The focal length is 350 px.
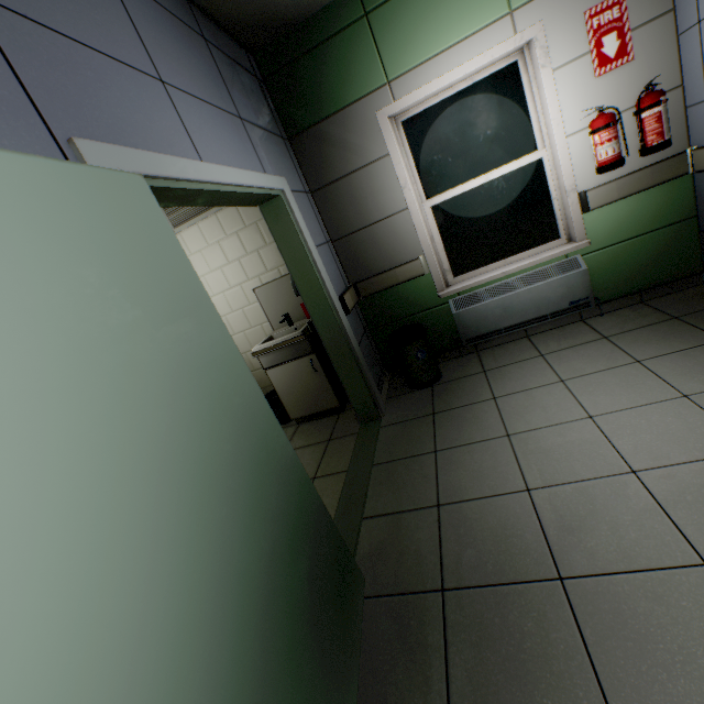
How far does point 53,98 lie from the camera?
3.67ft

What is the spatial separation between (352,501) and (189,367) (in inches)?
65.4

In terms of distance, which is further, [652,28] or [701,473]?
[652,28]

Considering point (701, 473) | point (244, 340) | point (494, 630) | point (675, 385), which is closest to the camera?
point (494, 630)

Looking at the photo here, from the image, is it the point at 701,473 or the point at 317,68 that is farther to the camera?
the point at 317,68

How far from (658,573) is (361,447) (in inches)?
75.2

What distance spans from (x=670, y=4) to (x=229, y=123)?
3229 mm

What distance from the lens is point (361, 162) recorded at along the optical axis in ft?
10.7

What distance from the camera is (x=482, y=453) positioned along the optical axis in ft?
7.59

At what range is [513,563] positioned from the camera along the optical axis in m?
1.60

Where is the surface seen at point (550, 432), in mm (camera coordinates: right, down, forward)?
(1260, 513, 2234)

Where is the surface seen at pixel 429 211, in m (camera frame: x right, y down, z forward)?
(0.75, -1.35, 3.40)

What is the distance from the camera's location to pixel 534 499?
6.07 feet

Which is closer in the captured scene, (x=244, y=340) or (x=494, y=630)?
(x=494, y=630)

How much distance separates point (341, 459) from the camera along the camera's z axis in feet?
9.58

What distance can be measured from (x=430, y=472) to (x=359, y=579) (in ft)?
2.79

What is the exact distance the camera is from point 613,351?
2.75 metres

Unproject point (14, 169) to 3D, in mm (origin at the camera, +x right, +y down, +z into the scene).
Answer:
(-751, -405, 784)

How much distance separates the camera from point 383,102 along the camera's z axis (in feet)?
9.98

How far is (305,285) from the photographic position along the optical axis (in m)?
2.88

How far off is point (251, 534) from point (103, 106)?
1.61 meters

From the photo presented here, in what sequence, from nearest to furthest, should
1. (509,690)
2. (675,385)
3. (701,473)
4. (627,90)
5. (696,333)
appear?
(509,690) → (701,473) → (675,385) → (696,333) → (627,90)

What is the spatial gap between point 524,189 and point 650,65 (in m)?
1.11
